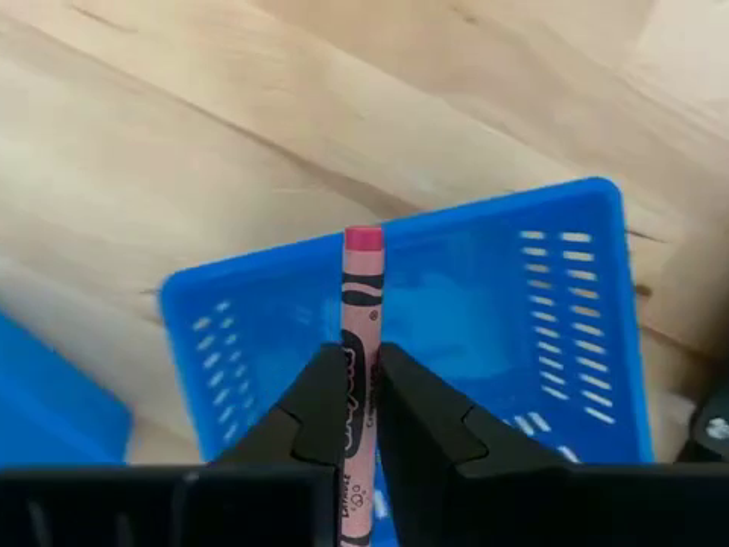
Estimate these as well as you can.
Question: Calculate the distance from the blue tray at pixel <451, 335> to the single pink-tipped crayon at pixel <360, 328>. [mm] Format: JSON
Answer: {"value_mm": 128}

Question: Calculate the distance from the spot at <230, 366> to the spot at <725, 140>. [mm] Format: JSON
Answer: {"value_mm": 227}

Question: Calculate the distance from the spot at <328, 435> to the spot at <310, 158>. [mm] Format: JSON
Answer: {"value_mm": 154}

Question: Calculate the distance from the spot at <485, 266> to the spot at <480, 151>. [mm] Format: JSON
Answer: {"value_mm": 48}

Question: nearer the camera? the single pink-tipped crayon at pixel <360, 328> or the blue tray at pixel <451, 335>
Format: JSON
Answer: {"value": "single pink-tipped crayon"}

